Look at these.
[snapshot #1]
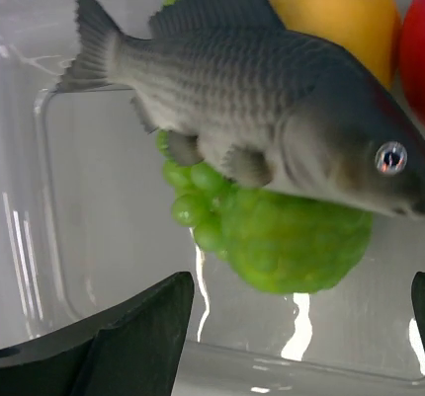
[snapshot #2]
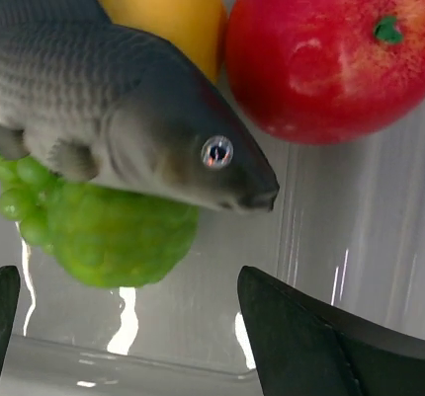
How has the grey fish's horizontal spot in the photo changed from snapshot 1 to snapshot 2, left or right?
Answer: left
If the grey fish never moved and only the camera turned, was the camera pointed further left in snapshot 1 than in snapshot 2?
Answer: yes
